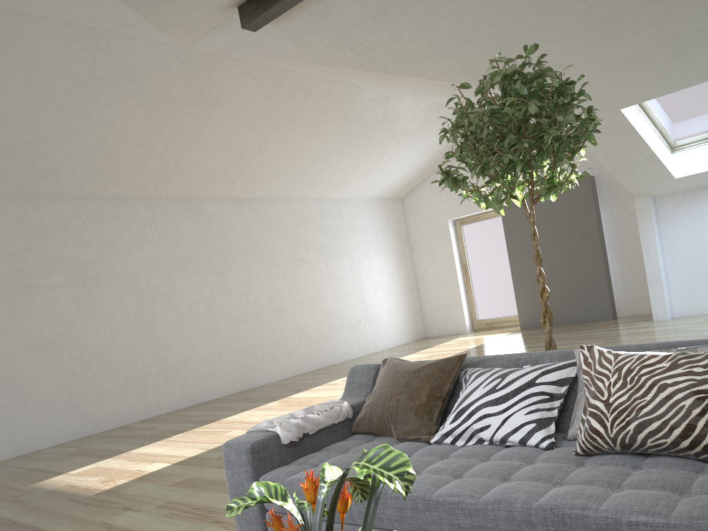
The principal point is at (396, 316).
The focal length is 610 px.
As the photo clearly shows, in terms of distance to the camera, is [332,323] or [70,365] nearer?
[70,365]

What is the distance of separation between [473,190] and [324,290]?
744cm

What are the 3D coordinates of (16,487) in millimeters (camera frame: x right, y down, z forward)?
(-3083, 1386, 4985)

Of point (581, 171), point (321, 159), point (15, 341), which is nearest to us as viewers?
point (15, 341)

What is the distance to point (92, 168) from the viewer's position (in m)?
6.91

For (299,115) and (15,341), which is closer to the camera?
(15,341)

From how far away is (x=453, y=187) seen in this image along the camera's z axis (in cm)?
291

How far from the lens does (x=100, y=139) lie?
6.53 m

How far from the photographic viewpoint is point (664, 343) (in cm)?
221

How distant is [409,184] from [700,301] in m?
5.58

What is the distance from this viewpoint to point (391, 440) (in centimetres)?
265

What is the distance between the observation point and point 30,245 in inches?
269

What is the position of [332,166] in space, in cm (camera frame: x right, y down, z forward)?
(-99, -231, 950)

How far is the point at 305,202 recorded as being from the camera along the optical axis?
10085 mm

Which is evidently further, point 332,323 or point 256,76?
point 332,323

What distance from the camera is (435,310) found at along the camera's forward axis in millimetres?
11953

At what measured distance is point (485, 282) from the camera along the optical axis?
11404 millimetres

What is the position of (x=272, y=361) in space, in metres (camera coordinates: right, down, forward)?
(-1.86, 0.67, 9.23)

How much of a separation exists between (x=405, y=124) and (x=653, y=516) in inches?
338

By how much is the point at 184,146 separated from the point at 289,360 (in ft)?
11.7

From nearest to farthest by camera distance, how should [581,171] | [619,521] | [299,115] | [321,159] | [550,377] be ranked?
[619,521]
[550,377]
[299,115]
[321,159]
[581,171]

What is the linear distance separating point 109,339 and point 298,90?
12.3 feet

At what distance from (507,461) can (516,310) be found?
9.21 metres
